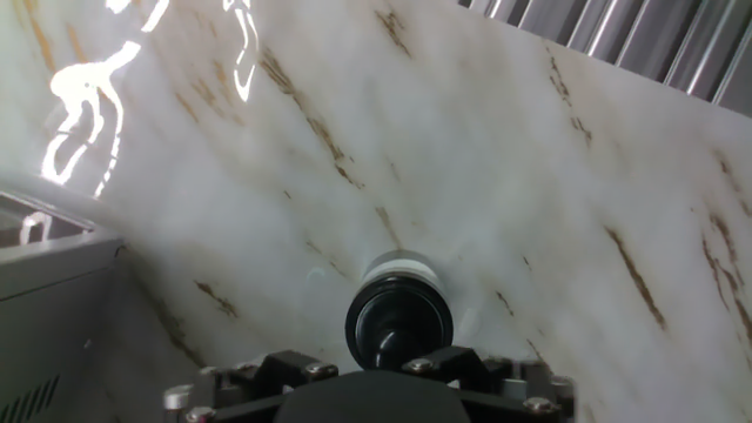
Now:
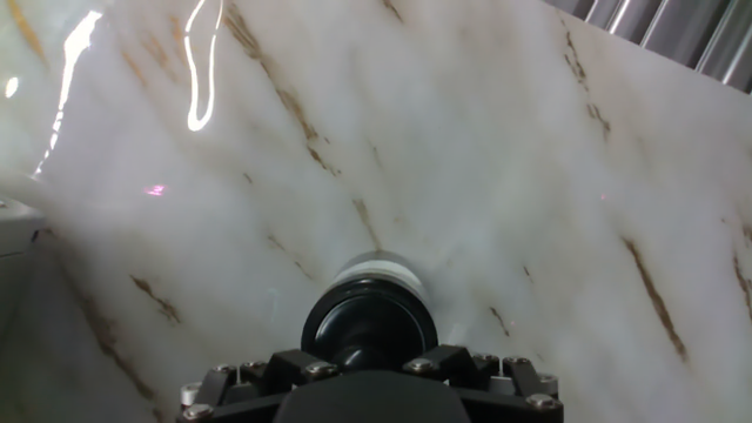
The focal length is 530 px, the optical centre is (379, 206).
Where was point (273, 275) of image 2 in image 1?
[312, 275]
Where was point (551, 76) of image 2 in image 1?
[540, 95]
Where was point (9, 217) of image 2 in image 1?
[99, 240]
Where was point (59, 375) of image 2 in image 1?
[138, 366]
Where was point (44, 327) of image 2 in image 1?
[123, 327]
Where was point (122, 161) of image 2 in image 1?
[181, 185]
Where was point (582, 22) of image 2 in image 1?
[564, 48]
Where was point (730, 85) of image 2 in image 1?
[694, 95]
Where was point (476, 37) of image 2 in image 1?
[474, 65]
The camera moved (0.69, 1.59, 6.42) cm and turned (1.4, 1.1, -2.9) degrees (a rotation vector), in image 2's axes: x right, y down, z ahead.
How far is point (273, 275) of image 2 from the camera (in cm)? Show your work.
In image 1: (312, 275)
Lens distortion: small
Corrected for the turn = (312, 275) rotated by (-1.4, -1.1, 2.9) degrees = (298, 285)
Shift in x = 298 - 273 = 25 px
Pixels from centre = 298 - 379 = -81 px
Depth = (focal length * move right - pixels from centre * move ahead) / shift = (530 * 0.69 - (-81) * 6.42) / 25 = (365.7 - (-520.02)) / 25 = 885.72 / 25 = 35.4 cm
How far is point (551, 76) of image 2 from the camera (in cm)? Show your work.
In image 1: (540, 95)
Lens distortion: small
Corrected for the turn = (540, 95) rotated by (-1.4, -1.1, 2.9) degrees = (533, 117)
Shift in y = 117 - 76 = 41 px
Pixels from centre = 117 - 206 = -89 px
Depth = (focal length * move down - pixels from centre * move ahead) / shift = (530 * 1.59 - (-89) * 6.42) / 41 = (842.7 - (-571.38)) / 41 = 1414.08 / 41 = 34.5 cm
